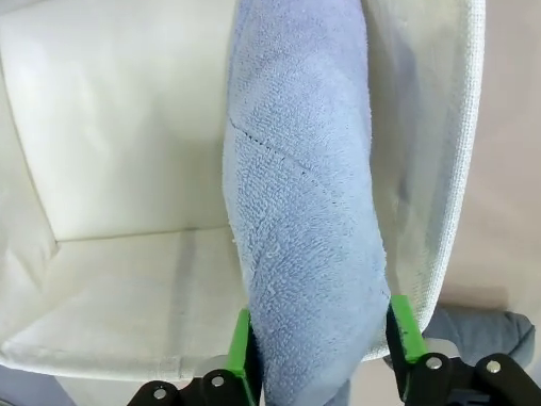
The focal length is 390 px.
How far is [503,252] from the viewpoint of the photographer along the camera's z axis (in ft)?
1.176

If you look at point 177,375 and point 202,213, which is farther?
point 202,213

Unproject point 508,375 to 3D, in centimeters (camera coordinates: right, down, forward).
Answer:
(6.4, 4.6, 8.3)

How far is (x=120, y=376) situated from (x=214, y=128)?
0.573ft

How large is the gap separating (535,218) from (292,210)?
1.142ft

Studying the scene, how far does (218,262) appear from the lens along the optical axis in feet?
0.879

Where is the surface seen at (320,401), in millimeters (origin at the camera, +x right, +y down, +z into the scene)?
(15, 61, 108)

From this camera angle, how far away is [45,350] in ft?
0.664

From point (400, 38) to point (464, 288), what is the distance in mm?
310

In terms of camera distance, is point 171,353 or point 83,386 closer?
point 171,353

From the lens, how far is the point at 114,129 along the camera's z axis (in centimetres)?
26.1

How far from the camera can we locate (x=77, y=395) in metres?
1.873

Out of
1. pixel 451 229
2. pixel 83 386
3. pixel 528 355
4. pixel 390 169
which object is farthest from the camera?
pixel 83 386

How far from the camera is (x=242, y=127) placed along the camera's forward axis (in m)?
0.142

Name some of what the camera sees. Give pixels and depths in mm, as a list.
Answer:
- lavender-blue pointed towel [306,211]: 124 mm

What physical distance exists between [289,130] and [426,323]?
0.423 feet

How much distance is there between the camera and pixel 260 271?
12.5 centimetres

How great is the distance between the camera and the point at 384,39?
0.632 feet
